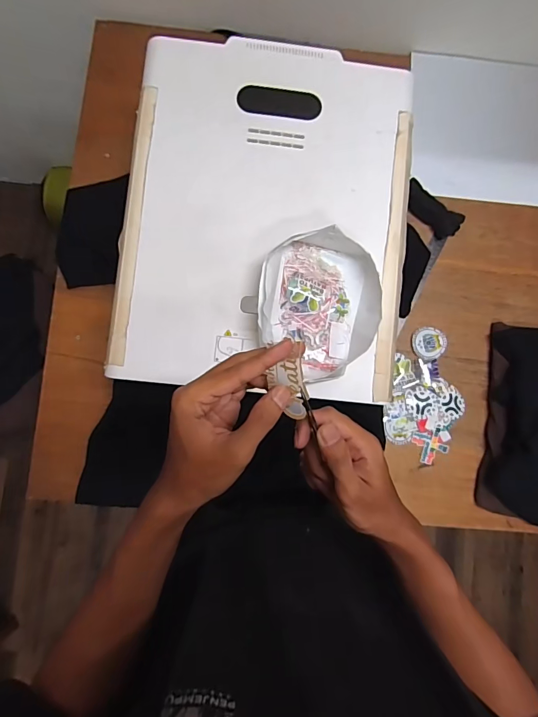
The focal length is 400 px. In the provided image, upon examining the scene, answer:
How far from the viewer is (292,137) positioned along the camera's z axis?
23.12 inches

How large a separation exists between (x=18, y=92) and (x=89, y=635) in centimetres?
205.7

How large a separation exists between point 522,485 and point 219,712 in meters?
0.675

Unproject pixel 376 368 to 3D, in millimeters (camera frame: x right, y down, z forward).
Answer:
(152, 14, 569)

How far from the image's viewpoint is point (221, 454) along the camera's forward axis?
30.2 centimetres

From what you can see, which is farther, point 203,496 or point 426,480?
point 426,480

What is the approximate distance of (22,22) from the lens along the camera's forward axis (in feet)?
5.087

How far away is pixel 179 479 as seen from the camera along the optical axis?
0.310 m

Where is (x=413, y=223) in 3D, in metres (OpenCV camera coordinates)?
(0.272, -0.254, 0.758)

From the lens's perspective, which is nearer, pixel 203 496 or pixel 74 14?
pixel 203 496

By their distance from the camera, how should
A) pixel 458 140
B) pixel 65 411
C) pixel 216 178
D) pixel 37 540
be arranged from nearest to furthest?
pixel 216 178
pixel 65 411
pixel 458 140
pixel 37 540

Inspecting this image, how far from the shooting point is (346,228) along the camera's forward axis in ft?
1.896

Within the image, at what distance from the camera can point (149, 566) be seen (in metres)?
0.338

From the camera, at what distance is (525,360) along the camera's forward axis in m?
0.691

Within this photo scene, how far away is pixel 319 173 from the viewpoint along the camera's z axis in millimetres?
585

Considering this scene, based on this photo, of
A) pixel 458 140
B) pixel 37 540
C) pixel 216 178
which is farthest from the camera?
pixel 37 540

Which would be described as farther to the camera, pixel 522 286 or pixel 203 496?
pixel 522 286

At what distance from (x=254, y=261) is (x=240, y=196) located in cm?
9.7

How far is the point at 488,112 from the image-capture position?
82.7 centimetres

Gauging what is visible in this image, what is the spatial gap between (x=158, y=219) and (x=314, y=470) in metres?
0.410

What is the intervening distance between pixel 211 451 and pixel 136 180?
44.5 centimetres

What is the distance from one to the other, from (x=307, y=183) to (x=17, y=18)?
1.740 meters

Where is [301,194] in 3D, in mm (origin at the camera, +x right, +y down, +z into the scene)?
(47, -237, 582)
